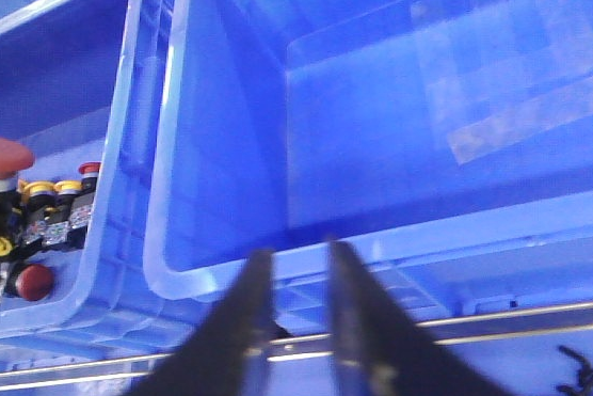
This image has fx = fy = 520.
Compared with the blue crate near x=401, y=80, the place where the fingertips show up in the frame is lower.
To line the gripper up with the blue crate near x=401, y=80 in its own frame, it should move 0.10 metres right and 0.05 metres down.
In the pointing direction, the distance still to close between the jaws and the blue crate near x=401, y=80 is 0.37 metres.
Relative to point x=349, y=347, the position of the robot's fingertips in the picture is higher.
